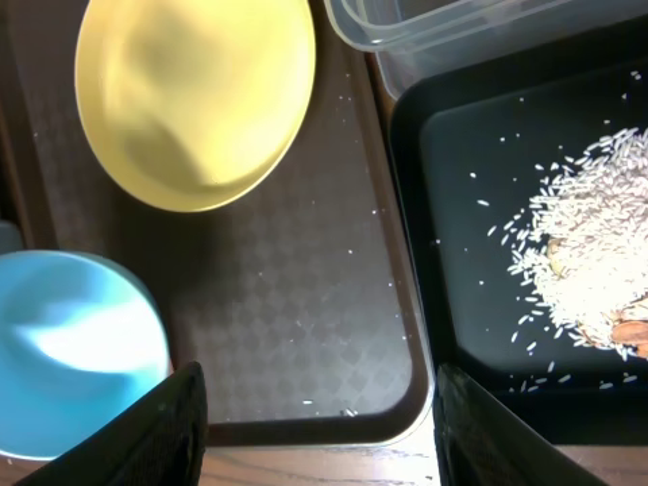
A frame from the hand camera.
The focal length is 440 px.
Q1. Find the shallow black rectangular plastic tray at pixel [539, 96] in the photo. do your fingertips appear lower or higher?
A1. The fingertips are lower in the photo.

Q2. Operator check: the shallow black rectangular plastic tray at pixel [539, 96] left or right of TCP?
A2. Right.

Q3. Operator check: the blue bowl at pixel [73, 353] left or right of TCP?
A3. Left.

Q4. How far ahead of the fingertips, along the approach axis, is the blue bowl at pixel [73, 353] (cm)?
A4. The blue bowl at pixel [73, 353] is 15.4 cm ahead.

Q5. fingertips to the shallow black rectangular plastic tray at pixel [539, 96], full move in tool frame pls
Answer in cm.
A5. The hand-frame displacement from the fingertips to the shallow black rectangular plastic tray at pixel [539, 96] is 11.7 cm to the right, 4.5 cm up and 16.9 cm forward.

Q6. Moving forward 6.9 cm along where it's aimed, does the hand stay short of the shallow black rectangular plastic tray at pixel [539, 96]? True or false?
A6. true

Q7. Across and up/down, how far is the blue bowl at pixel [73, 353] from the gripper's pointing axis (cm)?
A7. The sideways and vertical offset from the gripper's axis to the blue bowl at pixel [73, 353] is 15.7 cm to the left and 11.2 cm down.

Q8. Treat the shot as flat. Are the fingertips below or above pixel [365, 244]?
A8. In the shot, the fingertips are below pixel [365, 244].

